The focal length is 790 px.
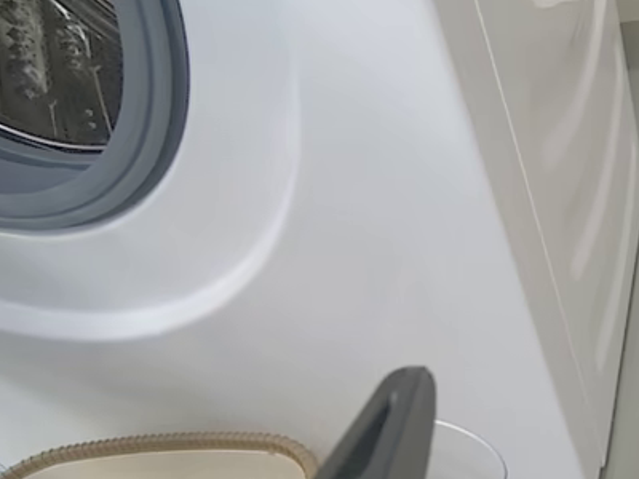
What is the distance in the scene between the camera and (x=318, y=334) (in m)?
0.483

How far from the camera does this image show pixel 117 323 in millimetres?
555

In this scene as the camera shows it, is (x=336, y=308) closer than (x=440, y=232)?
No

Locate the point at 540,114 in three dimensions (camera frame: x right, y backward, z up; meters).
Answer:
(0.124, -0.443, 0.073)

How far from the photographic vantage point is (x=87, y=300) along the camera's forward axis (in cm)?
56.2

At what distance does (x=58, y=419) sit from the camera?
650mm

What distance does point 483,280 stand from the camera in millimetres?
406

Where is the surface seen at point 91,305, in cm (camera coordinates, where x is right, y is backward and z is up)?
(-13.7, -56.2, -4.3)

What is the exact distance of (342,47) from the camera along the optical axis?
0.353m

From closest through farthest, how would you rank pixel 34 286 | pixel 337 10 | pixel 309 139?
1. pixel 337 10
2. pixel 309 139
3. pixel 34 286

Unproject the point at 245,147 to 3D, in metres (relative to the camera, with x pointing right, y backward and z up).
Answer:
(-0.035, -0.435, 0.046)

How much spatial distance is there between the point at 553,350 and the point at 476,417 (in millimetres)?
71

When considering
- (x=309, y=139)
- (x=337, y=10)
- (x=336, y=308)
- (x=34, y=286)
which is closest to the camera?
(x=337, y=10)

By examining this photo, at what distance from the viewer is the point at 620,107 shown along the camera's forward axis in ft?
2.192

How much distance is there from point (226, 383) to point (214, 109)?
7.77 inches

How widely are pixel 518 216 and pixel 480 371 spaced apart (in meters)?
0.103

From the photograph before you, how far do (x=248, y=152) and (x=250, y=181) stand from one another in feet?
0.058

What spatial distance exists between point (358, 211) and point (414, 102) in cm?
7.4

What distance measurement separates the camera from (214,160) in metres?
0.452

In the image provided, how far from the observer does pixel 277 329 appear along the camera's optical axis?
492 mm

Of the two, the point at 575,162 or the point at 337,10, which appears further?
the point at 575,162

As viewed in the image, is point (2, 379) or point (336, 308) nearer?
point (336, 308)

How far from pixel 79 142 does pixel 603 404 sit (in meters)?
0.395
